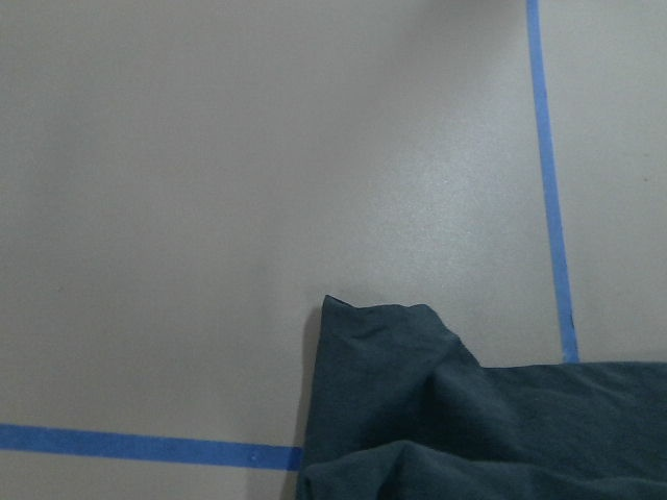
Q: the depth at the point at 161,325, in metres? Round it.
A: ~0.23m
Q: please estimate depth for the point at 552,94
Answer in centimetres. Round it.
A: ~34cm
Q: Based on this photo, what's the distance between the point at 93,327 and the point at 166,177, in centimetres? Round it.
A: ~8cm
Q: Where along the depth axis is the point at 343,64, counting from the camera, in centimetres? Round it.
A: ~31cm
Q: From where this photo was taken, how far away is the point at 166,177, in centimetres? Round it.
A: ~26cm
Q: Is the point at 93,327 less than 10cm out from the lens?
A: no
